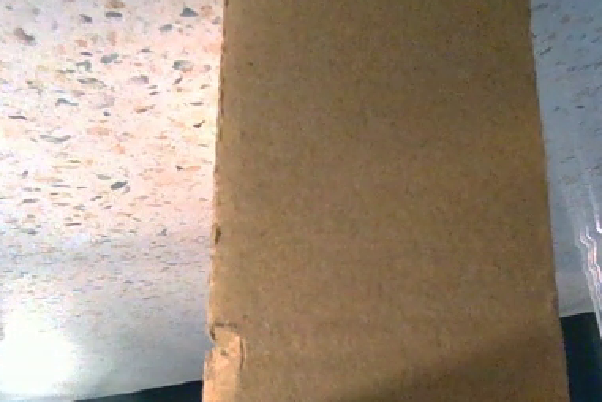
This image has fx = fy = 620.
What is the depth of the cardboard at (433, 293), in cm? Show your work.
True size ~ 3.9 cm
Edge pixels: (210, 293), (555, 293)
Apparent size = 555 - 210 = 345 px
Depth = focal length * true size / apparent size = 620 * 3.9 / 345 = 7.0 cm
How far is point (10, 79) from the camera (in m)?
0.099
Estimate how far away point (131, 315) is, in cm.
29.0
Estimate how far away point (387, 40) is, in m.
0.076
